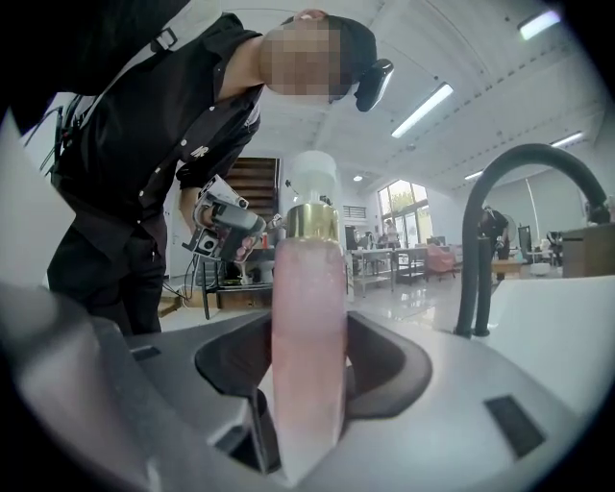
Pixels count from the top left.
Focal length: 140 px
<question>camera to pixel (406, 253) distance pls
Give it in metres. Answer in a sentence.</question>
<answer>The depth of pixel (406, 253) is 2.68 m.</answer>
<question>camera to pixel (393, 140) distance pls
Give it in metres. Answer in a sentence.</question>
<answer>The depth of pixel (393, 140) is 2.32 m.</answer>
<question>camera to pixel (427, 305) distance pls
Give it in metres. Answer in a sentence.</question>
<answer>The depth of pixel (427, 305) is 1.53 m.</answer>
